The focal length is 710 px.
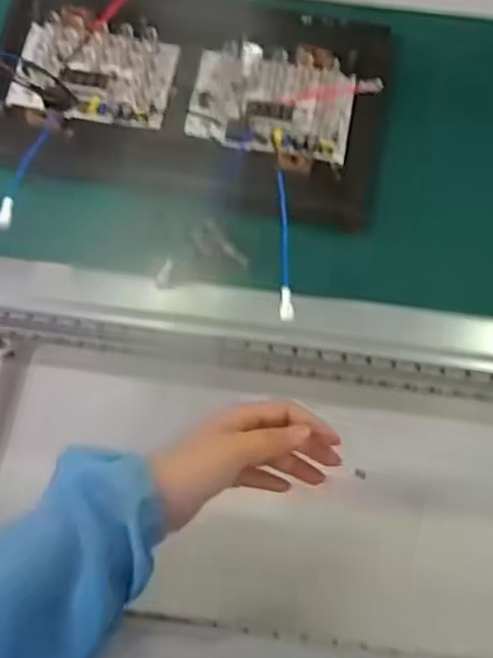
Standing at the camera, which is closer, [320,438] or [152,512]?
[152,512]

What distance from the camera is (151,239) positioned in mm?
631

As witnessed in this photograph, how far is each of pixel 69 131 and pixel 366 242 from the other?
532 millimetres

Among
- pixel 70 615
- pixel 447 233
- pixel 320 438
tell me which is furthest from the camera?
pixel 447 233

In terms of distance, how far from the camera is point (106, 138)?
60.7 centimetres

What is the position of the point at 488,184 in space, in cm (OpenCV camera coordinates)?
(30.3, -18.2, 92.1)

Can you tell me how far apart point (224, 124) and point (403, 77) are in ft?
1.398

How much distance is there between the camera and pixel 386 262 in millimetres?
1017

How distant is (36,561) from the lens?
0.400 meters

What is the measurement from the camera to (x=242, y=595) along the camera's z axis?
0.562m

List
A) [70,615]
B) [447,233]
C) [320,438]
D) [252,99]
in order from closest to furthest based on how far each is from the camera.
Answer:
[70,615], [320,438], [252,99], [447,233]

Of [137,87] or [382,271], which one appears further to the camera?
[382,271]

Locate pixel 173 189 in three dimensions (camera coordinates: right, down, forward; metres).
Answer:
(-0.064, -0.122, 0.619)

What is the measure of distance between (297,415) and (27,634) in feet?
0.711

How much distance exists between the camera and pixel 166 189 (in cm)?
61.9

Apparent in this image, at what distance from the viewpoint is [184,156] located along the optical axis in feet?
1.993

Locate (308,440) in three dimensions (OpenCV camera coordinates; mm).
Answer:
(41, 74, 481)

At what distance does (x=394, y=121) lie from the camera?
3.137ft

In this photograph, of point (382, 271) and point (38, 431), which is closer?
point (38, 431)

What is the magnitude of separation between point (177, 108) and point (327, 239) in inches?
18.35

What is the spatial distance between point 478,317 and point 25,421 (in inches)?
23.43

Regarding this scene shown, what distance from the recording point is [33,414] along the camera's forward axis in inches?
25.31

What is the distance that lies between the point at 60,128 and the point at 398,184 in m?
0.532
